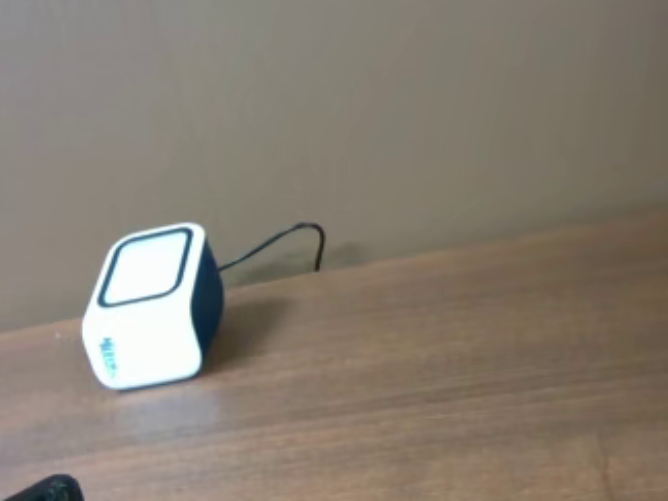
The span of the white barcode scanner seen at (157,299) from edge to edge is 10.8 cm.
The white barcode scanner seen at (157,299) appears at a camera distance of 50.8 cm.
